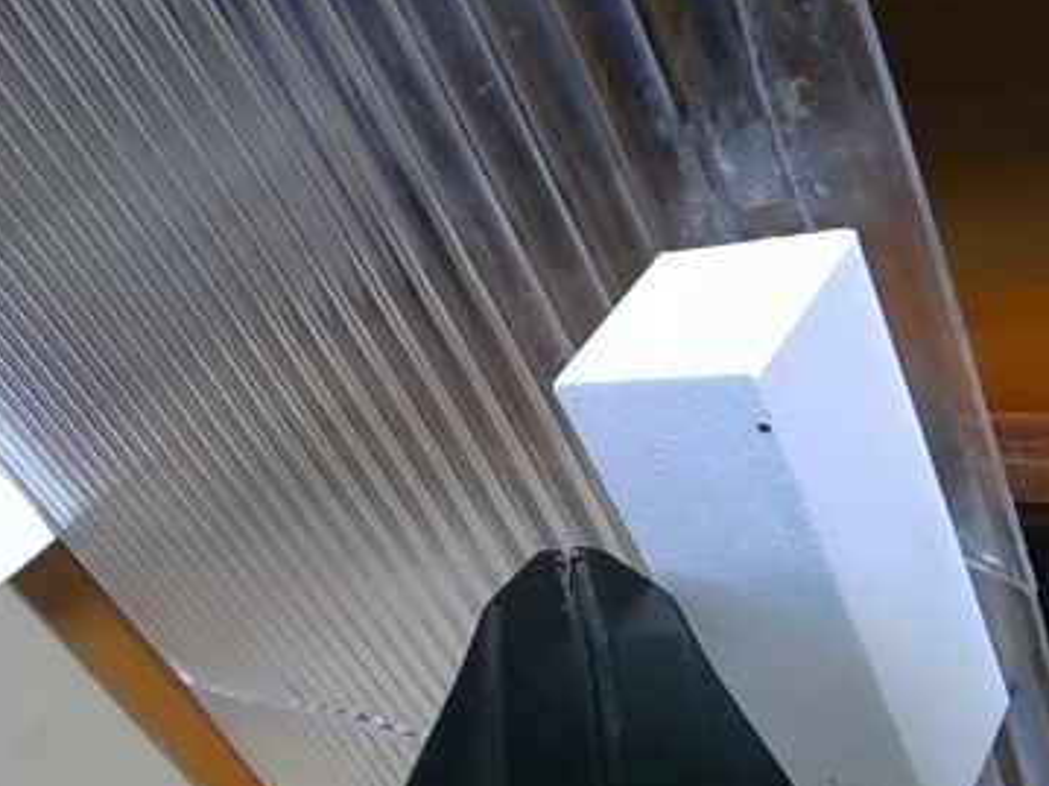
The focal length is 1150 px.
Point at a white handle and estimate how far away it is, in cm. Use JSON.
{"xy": [784, 524], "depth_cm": 8.4}
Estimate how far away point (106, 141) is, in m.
0.14
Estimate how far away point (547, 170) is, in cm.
10.2
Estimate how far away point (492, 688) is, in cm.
8.6
